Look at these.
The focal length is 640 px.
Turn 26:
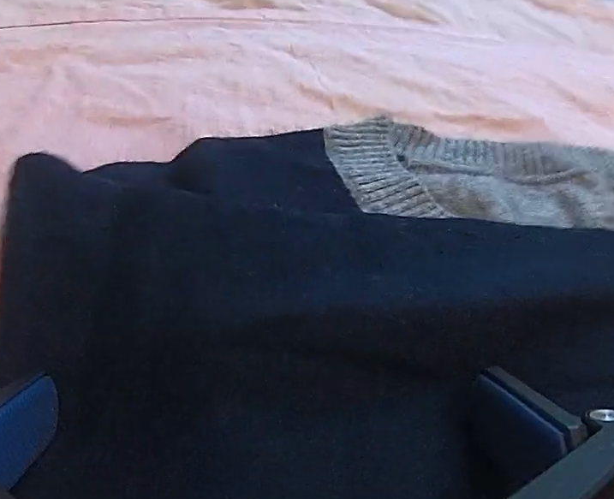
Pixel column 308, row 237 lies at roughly 7.0 inches from the camera.
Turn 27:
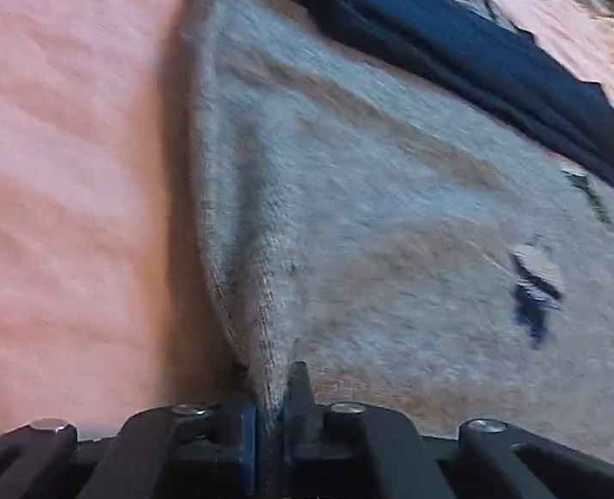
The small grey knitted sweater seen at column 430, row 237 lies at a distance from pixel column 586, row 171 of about 8.8 inches.
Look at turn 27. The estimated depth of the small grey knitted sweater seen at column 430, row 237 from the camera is 9.5 inches.
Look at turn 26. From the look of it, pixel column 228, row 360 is 5.4 inches from the camera.
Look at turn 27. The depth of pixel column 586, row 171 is 16.0 inches.
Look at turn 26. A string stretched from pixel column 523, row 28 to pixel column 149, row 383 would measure 13.6 inches.
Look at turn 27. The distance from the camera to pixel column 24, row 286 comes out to 5.4 inches.
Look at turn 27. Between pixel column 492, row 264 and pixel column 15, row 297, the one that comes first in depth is pixel column 15, row 297.
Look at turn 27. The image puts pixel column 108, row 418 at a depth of 5.2 inches.
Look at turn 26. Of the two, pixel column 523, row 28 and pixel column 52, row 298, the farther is pixel column 523, row 28.
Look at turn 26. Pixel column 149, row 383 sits 5.3 inches from the camera.
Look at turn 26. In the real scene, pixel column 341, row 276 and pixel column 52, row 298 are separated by 2.9 inches, point to point.
